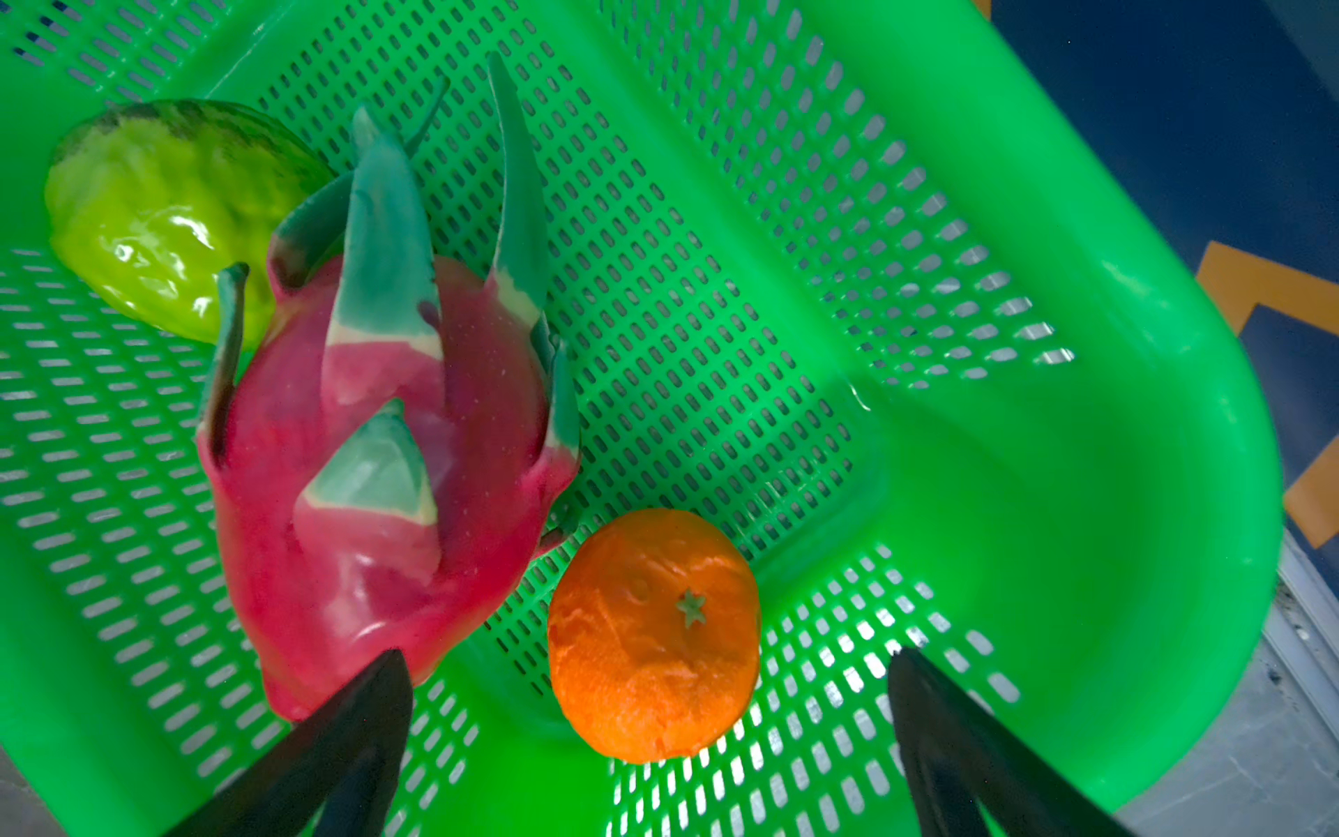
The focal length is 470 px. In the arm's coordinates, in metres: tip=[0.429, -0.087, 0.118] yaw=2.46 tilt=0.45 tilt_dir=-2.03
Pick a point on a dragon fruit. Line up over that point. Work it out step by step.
Dragon fruit: at (377, 471)
Where the gripper would land: (666, 573)
Offset right in the picture ≈ -0.056 m
Offset up in the picture ≈ 0.037 m
Picture right, in the arm's axes = (cos(yaw), sin(yaw)) = (cos(2.46), sin(2.46)) = (-0.777, 0.630)
Picture up, in the arm's axes = (-sin(yaw), cos(yaw)) = (-0.630, -0.777)
Move = offset right × picture right + offset up × picture up = -0.056 × (-0.777, 0.630) + 0.037 × (-0.630, -0.777) = (0.020, -0.064) m
Goal = tip + move = (0.429, -0.087) + (0.020, -0.064) = (0.449, -0.151) m
Distance to move = √(0.020² + (-0.064)²) = 0.067 m
Lined up to begin with (within 0.02 m)? 0.067 ≥ 0.02, so no
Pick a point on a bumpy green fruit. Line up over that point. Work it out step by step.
Bumpy green fruit: at (159, 225)
Where the gripper would land: (666, 573)
Offset right in the picture ≈ -0.142 m
Offset up in the picture ≈ 0.097 m
Picture right, in the arm's axes = (cos(yaw), sin(yaw)) = (cos(2.46), sin(2.46)) = (-0.777, 0.630)
Picture up, in the arm's axes = (-sin(yaw), cos(yaw)) = (-0.630, -0.777)
Move = offset right × picture right + offset up × picture up = -0.142 × (-0.777, 0.630) + 0.097 × (-0.630, -0.777) = (0.049, -0.165) m
Goal = tip + move = (0.429, -0.087) + (0.049, -0.165) = (0.478, -0.252) m
Distance to move = √(0.049² + (-0.165)²) = 0.172 m
Lined up to begin with (within 0.02 m)? 0.172 ≥ 0.02, so no
